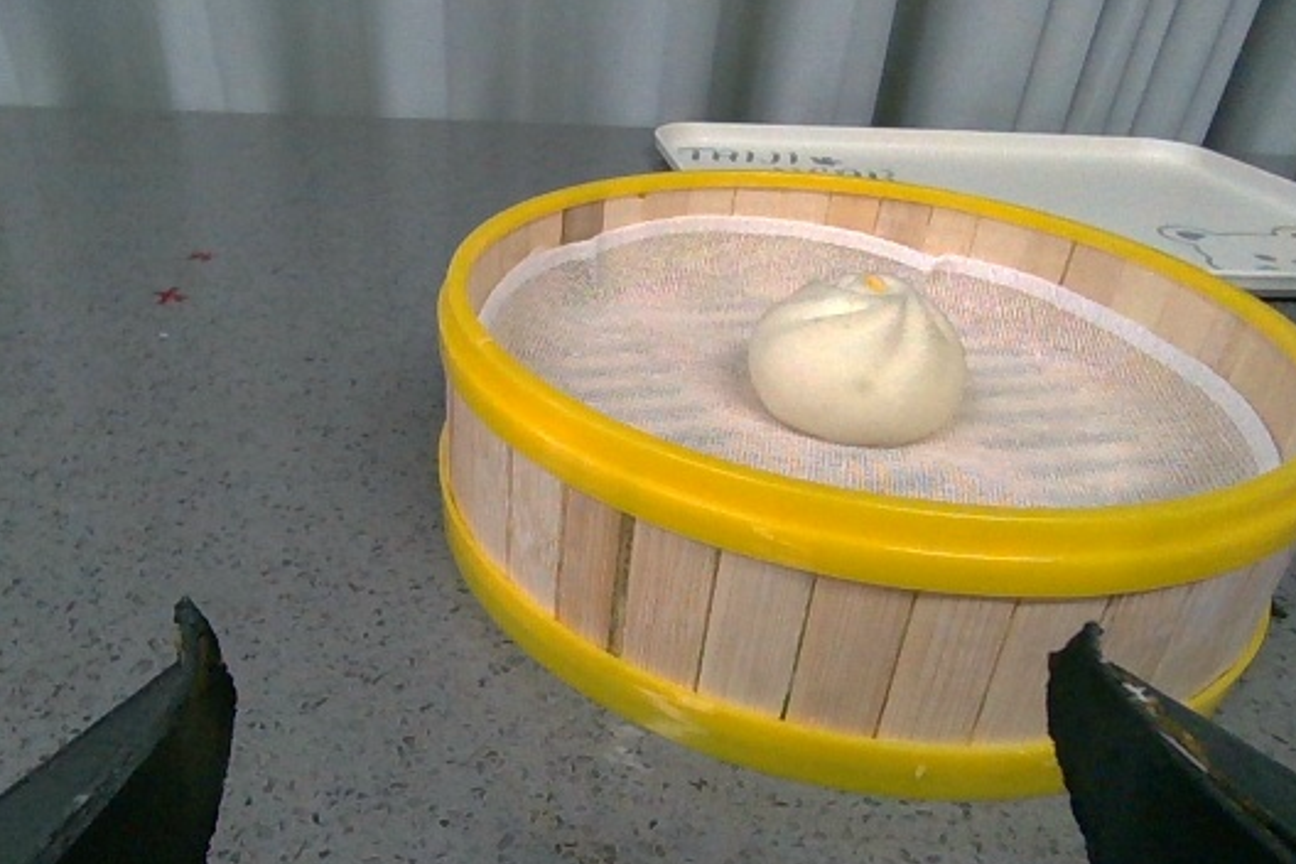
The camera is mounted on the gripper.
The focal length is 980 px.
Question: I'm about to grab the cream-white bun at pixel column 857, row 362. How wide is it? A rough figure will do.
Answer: about 0.06m

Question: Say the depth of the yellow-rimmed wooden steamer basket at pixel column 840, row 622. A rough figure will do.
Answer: about 0.18m

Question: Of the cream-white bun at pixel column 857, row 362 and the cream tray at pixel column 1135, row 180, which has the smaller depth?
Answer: the cream-white bun

